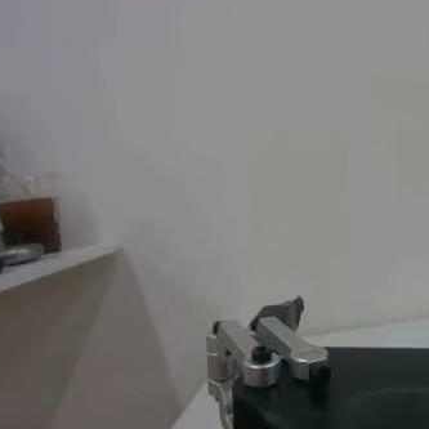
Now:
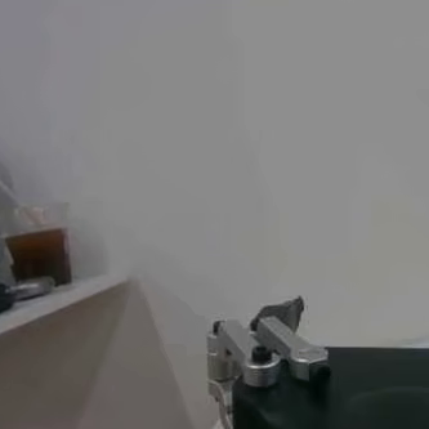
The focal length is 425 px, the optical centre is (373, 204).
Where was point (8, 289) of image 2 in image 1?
out of view
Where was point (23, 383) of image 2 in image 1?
[11, 348]
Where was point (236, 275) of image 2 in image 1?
[224, 250]
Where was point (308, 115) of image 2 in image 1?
[300, 94]
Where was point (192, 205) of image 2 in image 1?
[182, 179]
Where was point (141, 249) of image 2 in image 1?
[130, 221]
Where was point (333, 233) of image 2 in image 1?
[320, 213]
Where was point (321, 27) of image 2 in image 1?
[315, 7]
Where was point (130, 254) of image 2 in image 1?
[120, 225]
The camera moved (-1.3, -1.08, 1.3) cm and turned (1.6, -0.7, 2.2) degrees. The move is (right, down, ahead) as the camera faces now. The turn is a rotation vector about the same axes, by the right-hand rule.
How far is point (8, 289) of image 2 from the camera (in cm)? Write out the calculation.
Same point in image 1: out of view, so can't triangulate
Estimated depth ≈ 54.1 cm
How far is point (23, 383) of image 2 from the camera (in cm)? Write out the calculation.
Same point in image 1: (11, 348)
Lens distortion: small
With the camera's turn undone = (11, 348) rotated by (-1.6, 0.7, -2.2) degrees = (22, 374)
Disparity in y = 374 - 383 = -9 px, too small to triangulate
Estimated depth ≈ 72.6 cm
